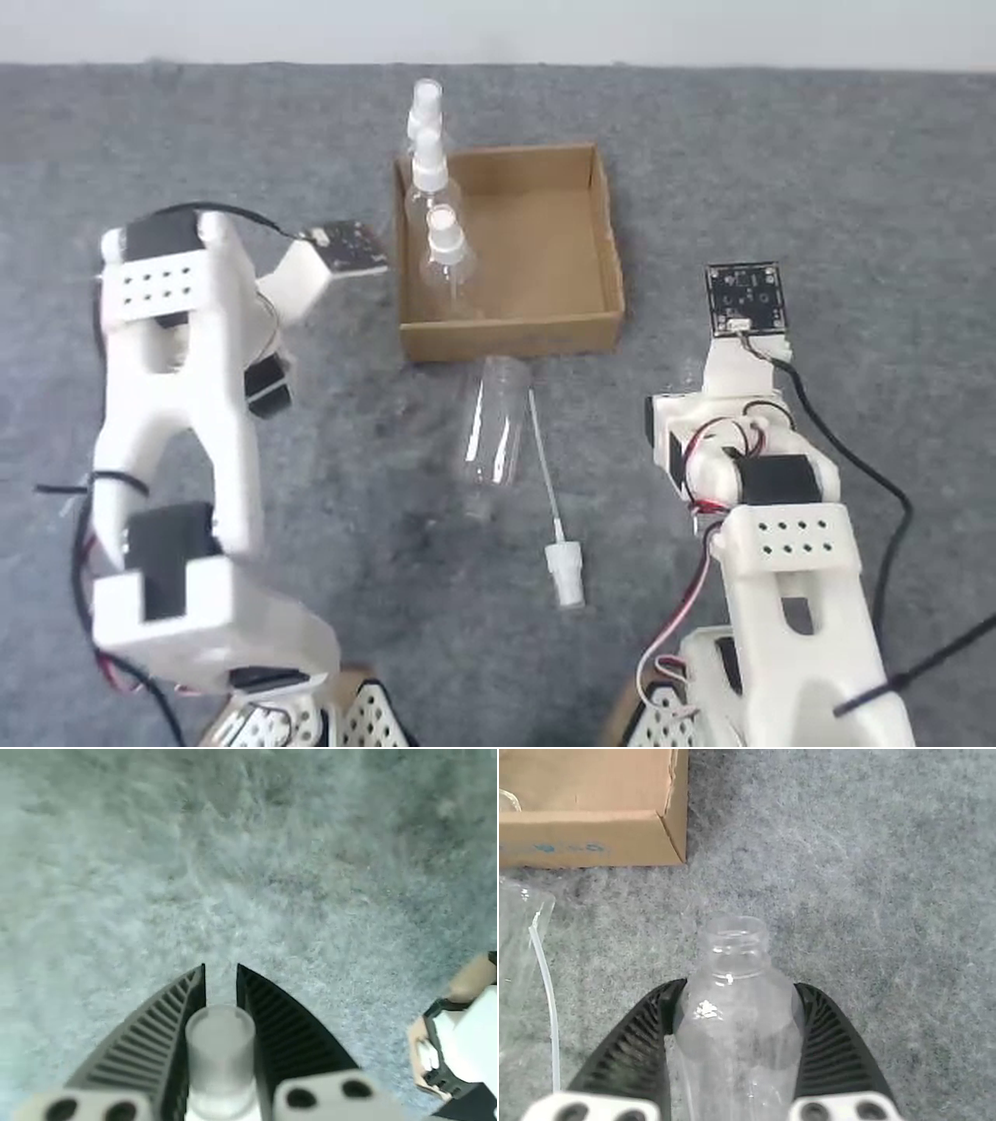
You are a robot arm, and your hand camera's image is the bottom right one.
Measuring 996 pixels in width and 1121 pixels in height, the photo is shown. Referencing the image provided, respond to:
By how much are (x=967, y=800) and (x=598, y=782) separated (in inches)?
8.11

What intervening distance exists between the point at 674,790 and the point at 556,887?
93 mm

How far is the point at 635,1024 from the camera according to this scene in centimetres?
10.5

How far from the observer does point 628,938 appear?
0.617 ft

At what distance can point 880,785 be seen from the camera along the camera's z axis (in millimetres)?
195

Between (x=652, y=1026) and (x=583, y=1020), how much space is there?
9.6 centimetres

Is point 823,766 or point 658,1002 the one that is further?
point 823,766

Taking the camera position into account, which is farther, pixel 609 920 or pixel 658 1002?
pixel 609 920

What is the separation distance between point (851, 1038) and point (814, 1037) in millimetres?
10

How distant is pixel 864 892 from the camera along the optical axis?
18.6 centimetres

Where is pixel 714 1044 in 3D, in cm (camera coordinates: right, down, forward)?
(-1.0, 3.7, 11.7)

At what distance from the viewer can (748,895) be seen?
188 millimetres

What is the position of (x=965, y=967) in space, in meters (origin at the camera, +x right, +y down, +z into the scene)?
(0.111, 0.017, 0.178)

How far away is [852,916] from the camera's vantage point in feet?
0.605

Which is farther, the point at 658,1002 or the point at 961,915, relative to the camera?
the point at 961,915

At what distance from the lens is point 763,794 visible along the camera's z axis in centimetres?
19.6

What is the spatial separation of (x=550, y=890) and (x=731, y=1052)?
5.60 inches

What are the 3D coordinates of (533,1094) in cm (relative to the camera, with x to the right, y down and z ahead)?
(-10.7, 8.2, 17.9)

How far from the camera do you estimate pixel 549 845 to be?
16.0 centimetres

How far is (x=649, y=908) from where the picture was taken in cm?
18.9

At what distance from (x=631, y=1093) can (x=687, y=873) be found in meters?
0.130
